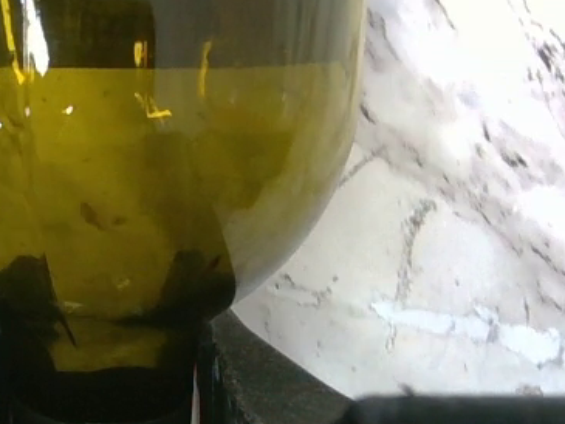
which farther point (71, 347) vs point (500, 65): Point (500, 65).
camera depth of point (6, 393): 10.0 centimetres.
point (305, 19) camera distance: 8.6 centimetres.
